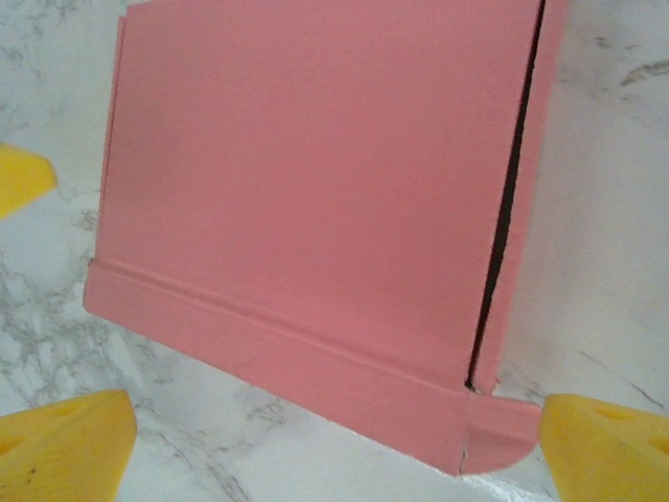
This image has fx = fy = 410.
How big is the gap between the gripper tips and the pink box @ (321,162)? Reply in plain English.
Looks like 8.8 cm.
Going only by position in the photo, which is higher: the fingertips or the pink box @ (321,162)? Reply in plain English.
In the photo, the pink box @ (321,162) appears higher than the fingertips.
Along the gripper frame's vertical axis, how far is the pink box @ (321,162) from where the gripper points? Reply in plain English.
You'd move 4.0 cm up.
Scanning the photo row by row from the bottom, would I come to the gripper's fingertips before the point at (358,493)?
No.
